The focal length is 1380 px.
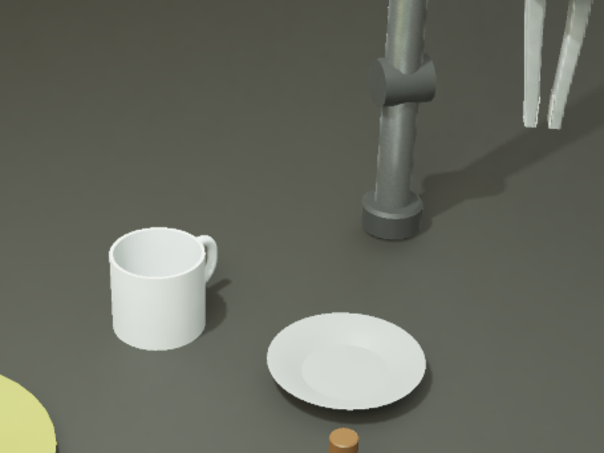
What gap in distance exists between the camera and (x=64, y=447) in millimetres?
1227

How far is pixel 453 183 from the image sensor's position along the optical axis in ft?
5.403

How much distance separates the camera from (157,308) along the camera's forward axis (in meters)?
1.324

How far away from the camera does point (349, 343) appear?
53.57 inches

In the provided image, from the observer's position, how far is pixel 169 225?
154.6cm

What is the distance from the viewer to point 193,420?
4.141 ft

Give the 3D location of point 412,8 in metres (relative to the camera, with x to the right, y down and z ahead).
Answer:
(0.112, -0.221, 1.399)

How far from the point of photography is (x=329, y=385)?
1304 millimetres

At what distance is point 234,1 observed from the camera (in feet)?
6.863

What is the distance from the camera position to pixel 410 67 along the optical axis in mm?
1434

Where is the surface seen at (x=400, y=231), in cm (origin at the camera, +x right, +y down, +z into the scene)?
(10.9, 0.6, 152.4)
